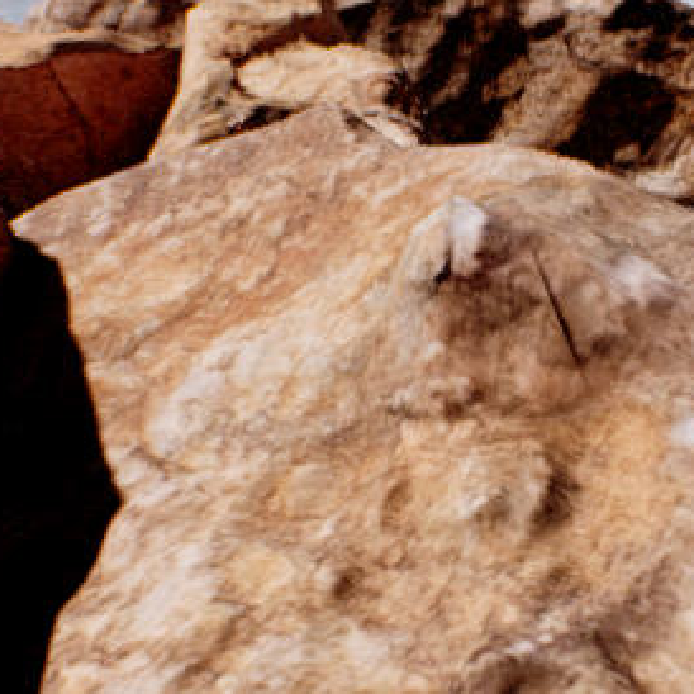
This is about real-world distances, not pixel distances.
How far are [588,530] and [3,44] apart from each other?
32.4 meters

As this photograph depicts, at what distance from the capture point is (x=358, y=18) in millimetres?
45780

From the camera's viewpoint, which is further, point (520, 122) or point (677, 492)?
point (520, 122)

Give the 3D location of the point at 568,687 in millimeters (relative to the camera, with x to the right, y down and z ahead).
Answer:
(2410, 3744, 8336)

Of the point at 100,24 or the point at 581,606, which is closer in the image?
the point at 581,606

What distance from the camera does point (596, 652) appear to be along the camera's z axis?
8679 mm

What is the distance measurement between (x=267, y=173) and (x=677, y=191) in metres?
26.8

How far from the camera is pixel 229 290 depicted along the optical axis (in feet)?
61.4

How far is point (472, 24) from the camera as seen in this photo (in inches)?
1722

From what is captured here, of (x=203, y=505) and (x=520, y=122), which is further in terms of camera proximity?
(x=520, y=122)

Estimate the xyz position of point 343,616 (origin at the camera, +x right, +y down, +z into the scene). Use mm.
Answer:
(-24, 3579, 10668)

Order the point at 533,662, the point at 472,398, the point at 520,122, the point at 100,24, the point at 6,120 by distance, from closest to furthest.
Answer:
the point at 533,662 → the point at 472,398 → the point at 6,120 → the point at 520,122 → the point at 100,24

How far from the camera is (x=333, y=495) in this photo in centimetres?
1307

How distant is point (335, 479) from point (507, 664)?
527 cm

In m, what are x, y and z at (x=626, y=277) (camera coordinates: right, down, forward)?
(4.60, -1.15, 12.86)

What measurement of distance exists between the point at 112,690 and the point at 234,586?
1.97 m

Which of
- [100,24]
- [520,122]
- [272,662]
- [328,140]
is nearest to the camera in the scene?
[272,662]

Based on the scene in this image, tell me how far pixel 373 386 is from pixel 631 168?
107ft

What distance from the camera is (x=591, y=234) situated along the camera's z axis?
1370 centimetres

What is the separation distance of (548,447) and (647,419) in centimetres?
154

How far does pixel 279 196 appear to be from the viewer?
2006cm

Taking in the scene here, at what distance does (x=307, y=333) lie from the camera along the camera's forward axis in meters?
16.2

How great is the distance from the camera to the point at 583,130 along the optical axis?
137 ft
